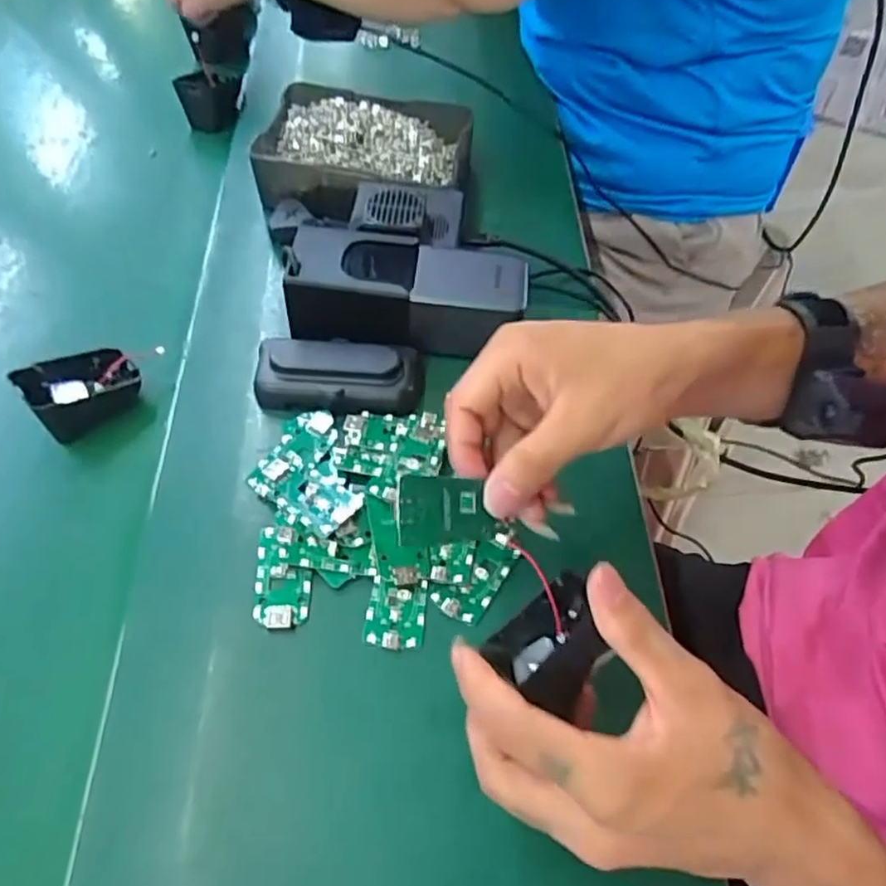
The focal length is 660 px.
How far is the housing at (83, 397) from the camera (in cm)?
42.6
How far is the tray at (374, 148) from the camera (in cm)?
54.1
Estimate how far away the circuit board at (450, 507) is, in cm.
30.0
